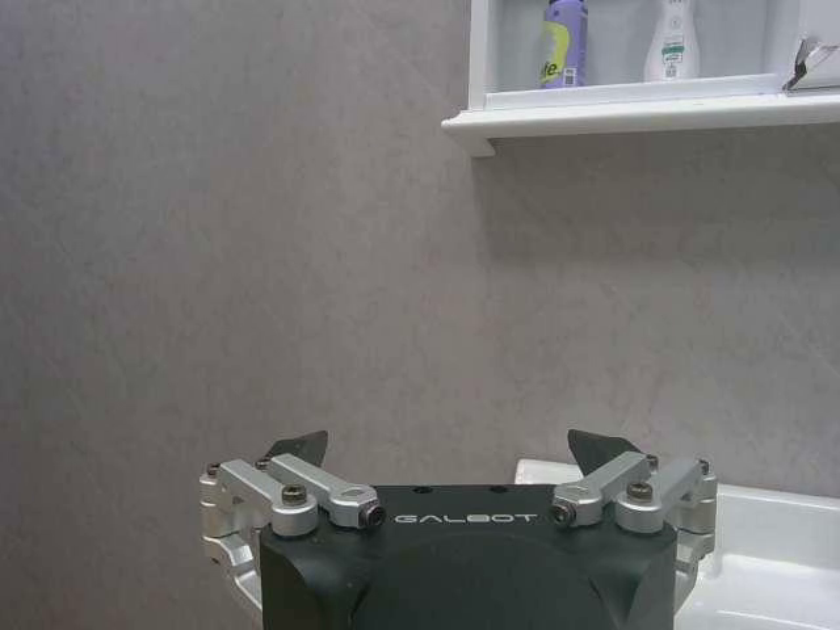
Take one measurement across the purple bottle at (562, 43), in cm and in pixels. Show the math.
Real span ≈ 3.9 cm
Opposite edges: (546, 43), (586, 45)
Span in the image = √((586 - 546)² + (45 - 43)²) = 40 px
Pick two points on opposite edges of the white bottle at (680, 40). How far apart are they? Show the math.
Real span ≈ 3.9 cm
Opposite edges: (654, 40), (697, 40)
Span in the image = 697 - 654 = 43 px
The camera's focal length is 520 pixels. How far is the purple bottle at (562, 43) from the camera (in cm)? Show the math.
Distance from the camera = focal length × real span / span in the image = 520 × 3.9 / 40 = 50.7 cm
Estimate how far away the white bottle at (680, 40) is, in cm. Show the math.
Distance from the camera = focal length × real span / span in the image = 520 × 3.9 / 43 = 47.2 cm
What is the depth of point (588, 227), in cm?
58.3
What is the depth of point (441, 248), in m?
0.64
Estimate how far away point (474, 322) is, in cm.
63.9
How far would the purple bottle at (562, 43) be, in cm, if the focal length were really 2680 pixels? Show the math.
Distance from the camera = focal length × real span / span in the image = 2680 × 3.9 / 40 = 261.3 cm
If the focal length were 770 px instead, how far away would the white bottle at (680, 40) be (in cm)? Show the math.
Distance from the camera = focal length × real span / span in the image = 770 × 3.9 / 43 = 69.8 cm
